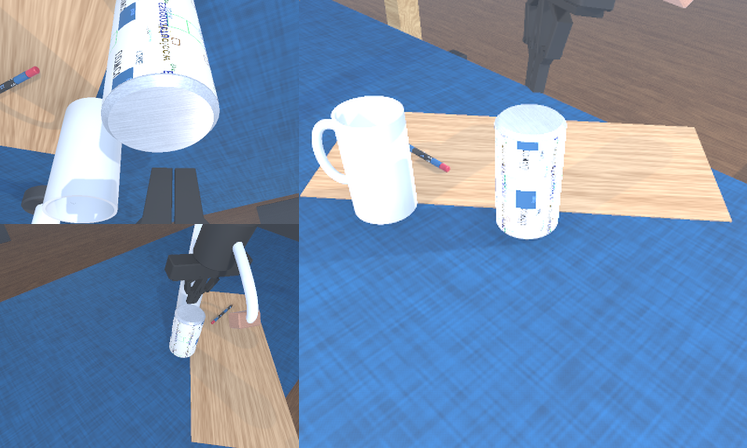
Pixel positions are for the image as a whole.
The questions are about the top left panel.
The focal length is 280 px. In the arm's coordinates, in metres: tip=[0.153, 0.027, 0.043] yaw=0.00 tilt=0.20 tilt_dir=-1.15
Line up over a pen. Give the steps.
Pen: at (0, 89)
Spot straight below the gripper: (169, 123)
Offset right in the image ~ -0.165 m
Offset up in the image ~ -0.078 m, after correcting for the viewing angle (in raw pixels, the point is above the landing spot)
Image right, in the arm's axes = (cos(yaw), sin(yaw)) = (cos(0.00), sin(0.00)) = (1.000, 0.000)
Image up, in the arm's axes = (-sin(yaw), cos(yaw)) = (0.000, 1.000)
Move = offset right * image right + offset up * image up = -0.165 * (1.000, 0.000) + (-0.078) * (0.000, 1.000) = (-0.165, -0.078) m
Goal = tip + move = (0.153, 0.027) + (-0.165, -0.078) = (-0.012, -0.051) m
Distance to move = sqrt((-0.165)**2 + (-0.078)**2) = 0.183 m
Lined up before moving (within 0.02 m)? 0.183 >= 0.02, so no
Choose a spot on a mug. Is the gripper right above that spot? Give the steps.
Mug: at (84, 167)
Spot straight below the gripper: (169, 123)
Offset right in the image ~ -0.076 m
Offset up in the image ~ -0.104 m
Image right, in the arm's axes = (cos(yaw), sin(yaw)) = (cos(0.00), sin(0.00)) = (1.000, 0.000)
Image up, in the arm's axes = (-sin(yaw), cos(yaw)) = (0.000, 1.000)
Move = offset right * image right + offset up * image up = -0.076 * (1.000, 0.000) + (-0.104) * (0.000, 1.000) = (-0.076, -0.104) m
Goal = tip + move = (0.153, 0.027) + (-0.076, -0.104) = (0.077, -0.077) m
Distance to move = sqrt((-0.076)**2 + (-0.104)**2) = 0.129 m
Lined up (within 0.02 m)? 0.129 >= 0.02, so no
